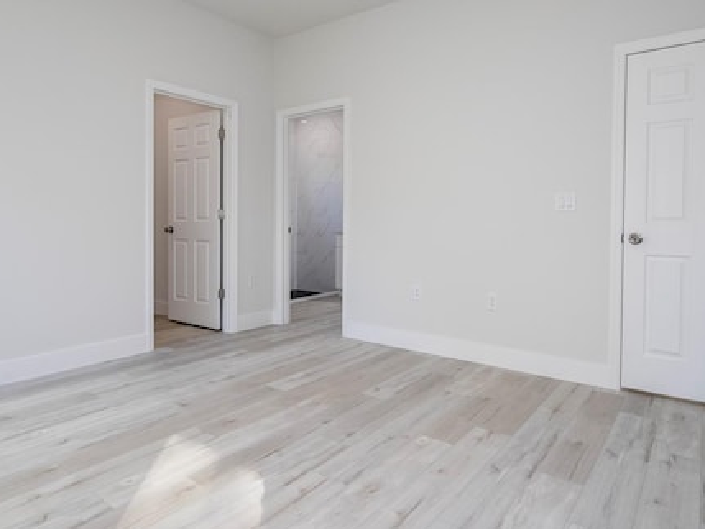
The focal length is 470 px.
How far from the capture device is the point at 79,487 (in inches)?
72.3

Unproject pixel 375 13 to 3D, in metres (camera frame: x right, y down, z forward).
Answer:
(0.19, -2.17, 3.93)

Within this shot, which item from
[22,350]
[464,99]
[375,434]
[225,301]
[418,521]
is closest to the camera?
[418,521]

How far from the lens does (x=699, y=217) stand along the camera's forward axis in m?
2.79

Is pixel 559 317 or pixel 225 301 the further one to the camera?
pixel 225 301

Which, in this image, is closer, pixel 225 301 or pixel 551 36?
pixel 551 36

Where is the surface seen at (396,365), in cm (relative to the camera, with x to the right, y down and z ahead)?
(32, 73, 352)

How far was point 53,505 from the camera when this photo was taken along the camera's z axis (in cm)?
172

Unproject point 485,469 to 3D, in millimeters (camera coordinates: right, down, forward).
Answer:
(555, 855, 2084)

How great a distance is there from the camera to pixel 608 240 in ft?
10.1

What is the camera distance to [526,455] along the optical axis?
2.21m

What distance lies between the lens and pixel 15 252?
2.89 meters

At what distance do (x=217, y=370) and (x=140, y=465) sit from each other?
1282mm

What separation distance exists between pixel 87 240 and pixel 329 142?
4.58 m

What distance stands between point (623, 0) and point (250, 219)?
3.34 meters

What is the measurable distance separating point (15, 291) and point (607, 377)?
380 centimetres

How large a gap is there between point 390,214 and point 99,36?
102 inches

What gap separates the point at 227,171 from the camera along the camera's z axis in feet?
14.2

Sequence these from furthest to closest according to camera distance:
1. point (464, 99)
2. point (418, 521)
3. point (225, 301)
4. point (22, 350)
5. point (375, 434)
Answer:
point (225, 301)
point (464, 99)
point (22, 350)
point (375, 434)
point (418, 521)

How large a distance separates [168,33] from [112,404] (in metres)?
2.85

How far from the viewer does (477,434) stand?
2.41 metres

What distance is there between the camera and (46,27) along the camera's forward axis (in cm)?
291

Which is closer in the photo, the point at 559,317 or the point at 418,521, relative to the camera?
the point at 418,521
